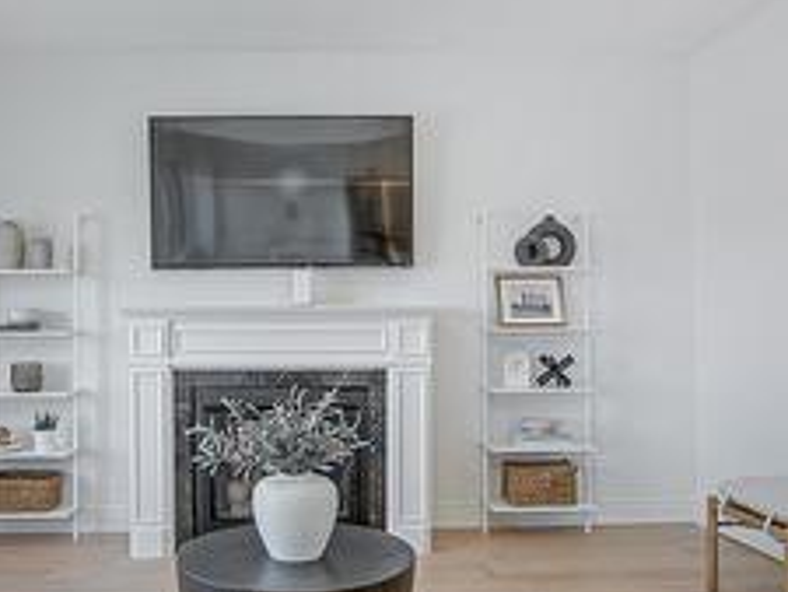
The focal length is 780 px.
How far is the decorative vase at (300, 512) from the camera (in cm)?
258.6
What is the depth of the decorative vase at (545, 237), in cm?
440.2
